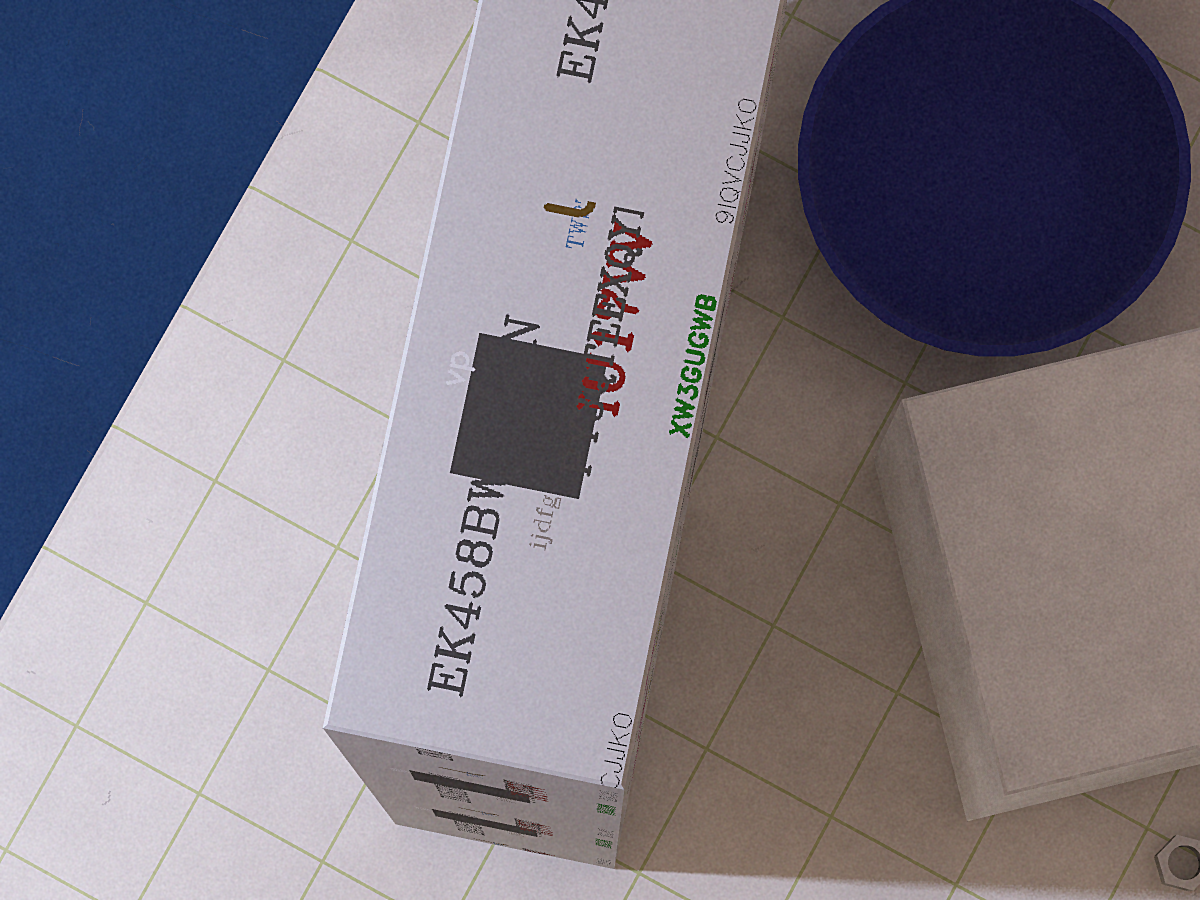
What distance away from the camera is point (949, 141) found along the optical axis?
107.0 cm

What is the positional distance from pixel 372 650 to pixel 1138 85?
0.37m

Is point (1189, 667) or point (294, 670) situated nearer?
point (1189, 667)

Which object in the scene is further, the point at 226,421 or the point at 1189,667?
the point at 226,421

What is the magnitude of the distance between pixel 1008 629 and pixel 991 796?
0.05 m

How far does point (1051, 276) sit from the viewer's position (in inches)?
41.82

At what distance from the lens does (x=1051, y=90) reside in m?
1.07

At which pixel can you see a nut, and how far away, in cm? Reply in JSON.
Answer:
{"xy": [1164, 866], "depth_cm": 103.8}

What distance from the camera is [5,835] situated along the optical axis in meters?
1.04

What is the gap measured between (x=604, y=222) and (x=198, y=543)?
1.023ft

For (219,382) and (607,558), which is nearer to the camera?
(607,558)

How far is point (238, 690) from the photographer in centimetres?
105.1

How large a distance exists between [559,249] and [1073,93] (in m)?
0.33

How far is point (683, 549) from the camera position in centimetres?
105.7

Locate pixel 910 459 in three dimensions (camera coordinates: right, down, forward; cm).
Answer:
(7.5, 0.2, 97.7)

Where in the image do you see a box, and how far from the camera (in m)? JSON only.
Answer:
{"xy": [551, 416], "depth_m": 0.766}

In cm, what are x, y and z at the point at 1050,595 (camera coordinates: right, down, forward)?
(10.7, 3.4, 95.7)

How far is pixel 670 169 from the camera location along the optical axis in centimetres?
77.3

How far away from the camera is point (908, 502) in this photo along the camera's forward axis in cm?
100.3
